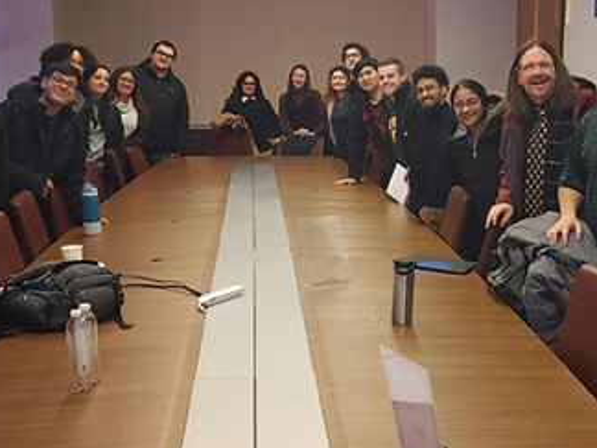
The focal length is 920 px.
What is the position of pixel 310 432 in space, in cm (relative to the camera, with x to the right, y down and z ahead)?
(3, 41, 182)

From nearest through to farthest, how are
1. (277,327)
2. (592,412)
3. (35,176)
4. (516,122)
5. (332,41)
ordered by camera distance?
(592,412) < (277,327) < (516,122) < (35,176) < (332,41)

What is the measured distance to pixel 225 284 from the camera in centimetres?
295

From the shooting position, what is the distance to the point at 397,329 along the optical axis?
2455 millimetres

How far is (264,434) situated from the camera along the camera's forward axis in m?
1.82

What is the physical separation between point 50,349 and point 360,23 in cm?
810

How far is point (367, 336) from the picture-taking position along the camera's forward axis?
7.83 ft

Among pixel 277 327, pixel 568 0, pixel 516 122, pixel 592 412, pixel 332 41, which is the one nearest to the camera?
pixel 592 412

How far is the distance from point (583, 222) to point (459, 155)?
1.15 metres

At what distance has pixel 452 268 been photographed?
3.05m

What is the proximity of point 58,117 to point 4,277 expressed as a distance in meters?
1.59

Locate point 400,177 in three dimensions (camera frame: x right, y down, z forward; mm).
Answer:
(496, -222, 4387)

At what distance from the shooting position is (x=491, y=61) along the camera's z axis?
9.50 meters

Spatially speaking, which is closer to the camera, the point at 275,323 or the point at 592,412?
the point at 592,412

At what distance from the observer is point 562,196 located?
3.14 metres

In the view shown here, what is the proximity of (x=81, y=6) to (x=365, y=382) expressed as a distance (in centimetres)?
838

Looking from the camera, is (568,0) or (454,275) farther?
(568,0)

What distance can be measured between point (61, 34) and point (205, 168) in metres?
3.92

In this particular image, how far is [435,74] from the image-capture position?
454 centimetres

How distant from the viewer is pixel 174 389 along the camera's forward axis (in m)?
2.07

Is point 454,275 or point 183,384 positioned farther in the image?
point 454,275

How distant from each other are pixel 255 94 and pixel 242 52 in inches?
62.9

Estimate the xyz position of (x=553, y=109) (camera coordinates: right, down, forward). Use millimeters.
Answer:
(1008, -452, 3528)
